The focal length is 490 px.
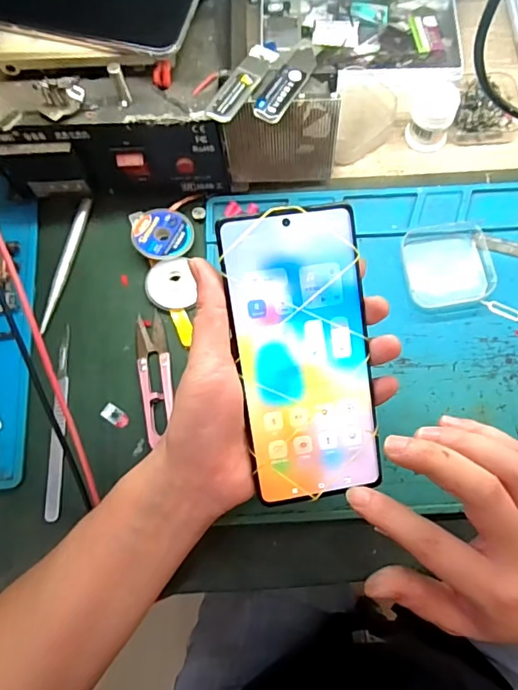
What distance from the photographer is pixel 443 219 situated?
378 mm

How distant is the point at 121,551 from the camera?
27.6 cm

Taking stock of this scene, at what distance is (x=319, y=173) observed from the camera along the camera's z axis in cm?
39.1

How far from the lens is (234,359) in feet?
0.896

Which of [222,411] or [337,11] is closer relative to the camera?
[222,411]

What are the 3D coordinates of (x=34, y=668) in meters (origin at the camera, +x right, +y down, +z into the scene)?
(-0.116, 0.170, 0.269)

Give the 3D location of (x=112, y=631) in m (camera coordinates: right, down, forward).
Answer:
(-0.081, 0.163, 0.287)

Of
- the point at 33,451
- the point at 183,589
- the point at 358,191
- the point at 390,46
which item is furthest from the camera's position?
the point at 390,46

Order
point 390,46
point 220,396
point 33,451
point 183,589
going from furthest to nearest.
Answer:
point 390,46, point 33,451, point 183,589, point 220,396

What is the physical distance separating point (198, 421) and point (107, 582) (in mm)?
103

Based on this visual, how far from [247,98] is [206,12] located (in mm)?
85

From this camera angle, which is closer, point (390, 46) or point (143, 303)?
point (143, 303)

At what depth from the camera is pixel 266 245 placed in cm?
26.5

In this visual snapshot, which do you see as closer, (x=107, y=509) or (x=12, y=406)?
(x=107, y=509)

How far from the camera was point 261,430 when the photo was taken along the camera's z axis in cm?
27.9

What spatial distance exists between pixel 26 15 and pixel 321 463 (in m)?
0.365

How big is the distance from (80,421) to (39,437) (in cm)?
3.1

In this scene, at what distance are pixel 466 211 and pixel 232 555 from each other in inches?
12.06

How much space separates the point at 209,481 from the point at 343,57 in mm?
383

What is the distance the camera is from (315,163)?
0.383m

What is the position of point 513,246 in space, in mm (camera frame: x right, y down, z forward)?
(199, -76, 368)

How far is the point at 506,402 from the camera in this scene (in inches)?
13.09

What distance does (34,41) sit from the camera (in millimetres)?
329
